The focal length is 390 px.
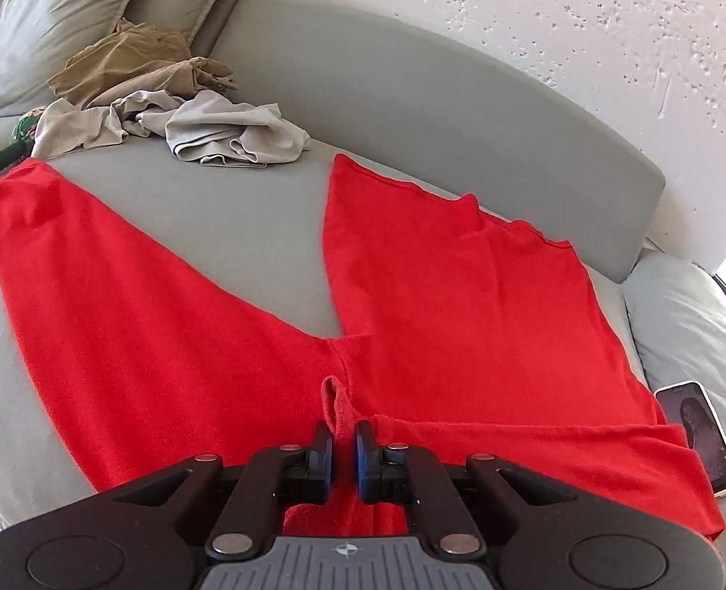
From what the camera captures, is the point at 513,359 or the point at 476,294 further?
the point at 476,294

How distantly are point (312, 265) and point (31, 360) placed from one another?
0.212 m

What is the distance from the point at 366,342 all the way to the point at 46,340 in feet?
0.560

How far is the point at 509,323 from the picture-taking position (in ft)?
1.129

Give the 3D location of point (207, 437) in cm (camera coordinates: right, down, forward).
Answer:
(-6.3, 5.6, 14.0)

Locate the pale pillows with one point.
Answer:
(20, 33)

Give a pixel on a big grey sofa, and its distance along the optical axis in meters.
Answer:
(249, 219), 0.326 meters

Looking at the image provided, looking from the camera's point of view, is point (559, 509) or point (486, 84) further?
point (486, 84)

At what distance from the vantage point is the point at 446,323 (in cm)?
30.4

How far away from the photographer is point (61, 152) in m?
0.329

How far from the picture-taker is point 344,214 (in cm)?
38.3

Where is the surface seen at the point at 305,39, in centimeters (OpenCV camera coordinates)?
(-9.4, -44.8, 56.6)

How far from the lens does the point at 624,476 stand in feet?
0.665

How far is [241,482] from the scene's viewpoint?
0.076 metres

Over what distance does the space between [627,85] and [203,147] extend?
2.497 feet

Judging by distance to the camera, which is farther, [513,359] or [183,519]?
[513,359]

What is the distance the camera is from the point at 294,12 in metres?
0.556

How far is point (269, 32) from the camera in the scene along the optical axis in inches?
22.34

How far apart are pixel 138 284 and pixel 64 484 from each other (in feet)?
0.389

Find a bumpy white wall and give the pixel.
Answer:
(580,33)
